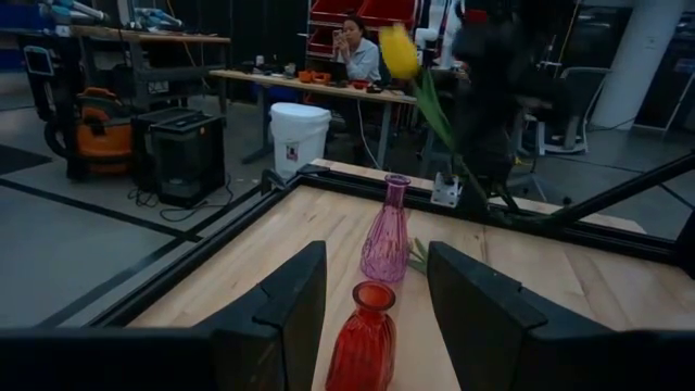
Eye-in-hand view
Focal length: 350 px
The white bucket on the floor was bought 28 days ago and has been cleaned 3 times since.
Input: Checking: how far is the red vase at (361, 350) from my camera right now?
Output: 0.31 m
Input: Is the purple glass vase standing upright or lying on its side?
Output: The purple vase is standing upright.
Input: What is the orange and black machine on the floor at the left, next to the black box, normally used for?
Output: Vacuuming up dirt
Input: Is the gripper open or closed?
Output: Open
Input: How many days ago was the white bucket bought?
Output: The white bucket was bought 28 days ago.
